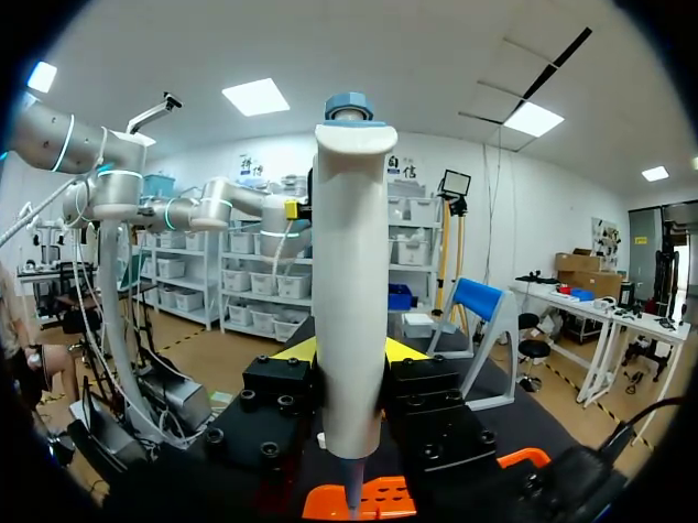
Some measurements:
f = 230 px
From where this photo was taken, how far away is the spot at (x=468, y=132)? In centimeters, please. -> 232.8 cm.
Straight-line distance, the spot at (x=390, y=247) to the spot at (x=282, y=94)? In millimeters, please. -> 1935 mm.
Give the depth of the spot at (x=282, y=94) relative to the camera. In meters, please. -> 1.869 m.
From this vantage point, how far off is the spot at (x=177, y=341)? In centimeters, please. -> 192.4 cm.
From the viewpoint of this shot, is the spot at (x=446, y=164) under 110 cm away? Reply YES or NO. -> NO.
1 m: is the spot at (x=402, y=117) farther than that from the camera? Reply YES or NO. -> YES.
